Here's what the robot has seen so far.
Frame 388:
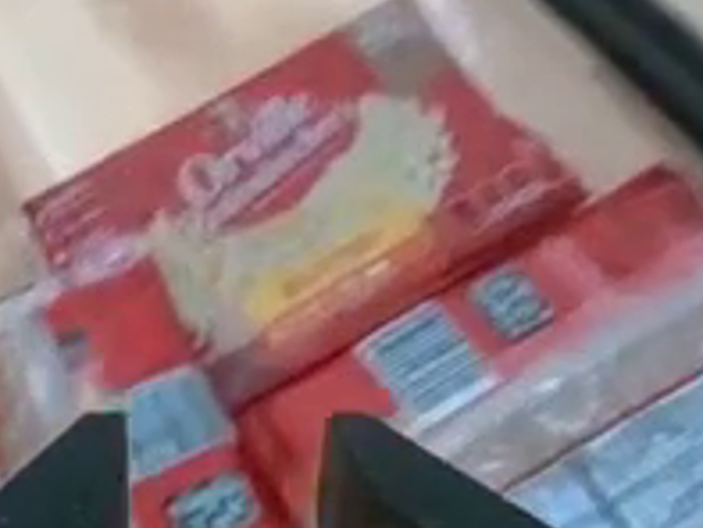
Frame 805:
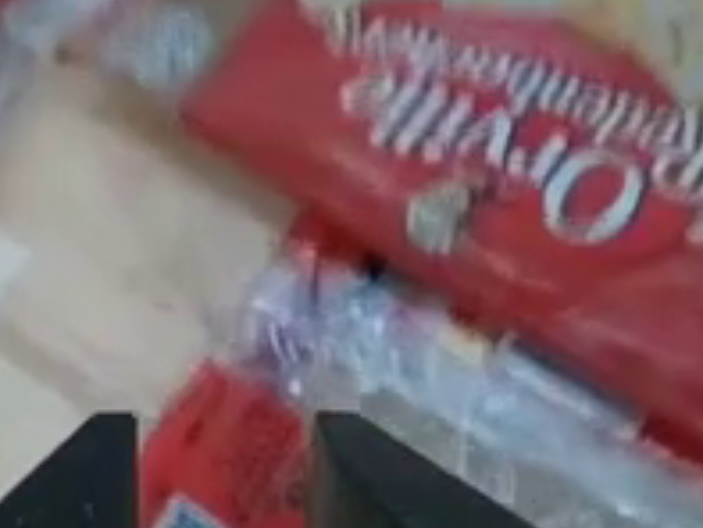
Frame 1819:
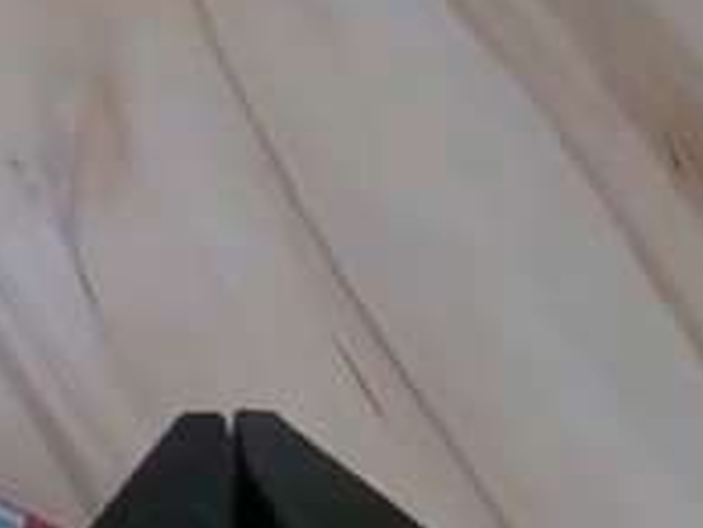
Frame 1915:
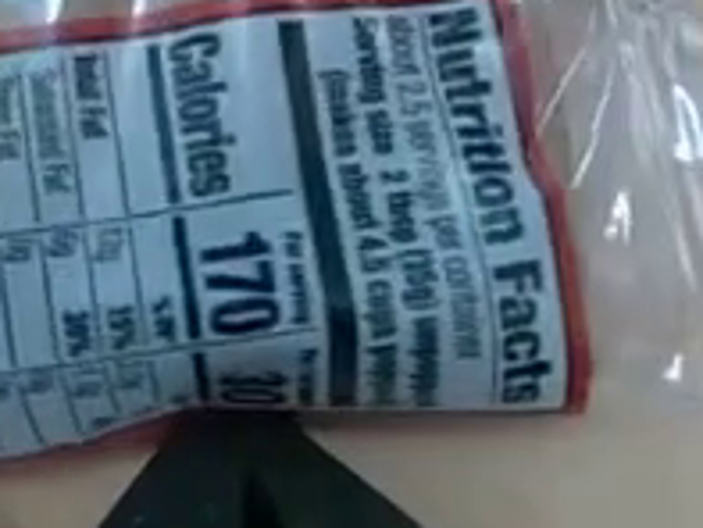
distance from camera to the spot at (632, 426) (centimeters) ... 11.5
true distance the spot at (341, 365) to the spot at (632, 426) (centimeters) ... 2.9
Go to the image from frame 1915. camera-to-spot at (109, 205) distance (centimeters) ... 10.1
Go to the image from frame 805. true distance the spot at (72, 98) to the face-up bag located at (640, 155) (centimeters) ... 11.1
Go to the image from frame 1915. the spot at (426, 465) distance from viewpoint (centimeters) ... 11.3
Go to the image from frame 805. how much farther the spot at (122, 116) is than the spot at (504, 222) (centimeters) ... 3.2
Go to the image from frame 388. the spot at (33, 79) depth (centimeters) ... 45.4
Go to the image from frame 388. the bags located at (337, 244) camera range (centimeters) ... 37.8
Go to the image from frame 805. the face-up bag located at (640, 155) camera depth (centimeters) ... 20.9
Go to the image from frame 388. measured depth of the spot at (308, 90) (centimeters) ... 41.2
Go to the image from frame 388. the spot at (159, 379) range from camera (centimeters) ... 34.3
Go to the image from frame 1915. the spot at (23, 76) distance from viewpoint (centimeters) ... 10.2
